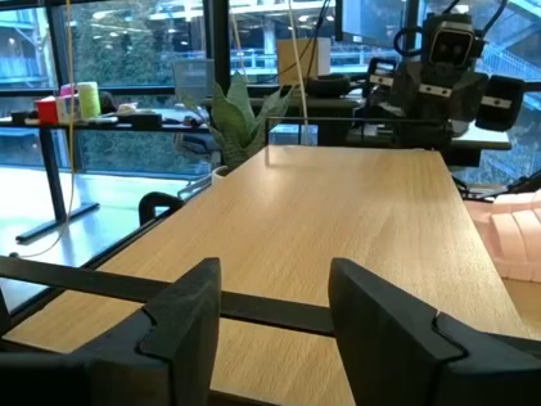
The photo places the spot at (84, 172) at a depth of 3.55 metres.
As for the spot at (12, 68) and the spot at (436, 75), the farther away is the spot at (12, 68).
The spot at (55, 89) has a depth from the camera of 3.53 metres.
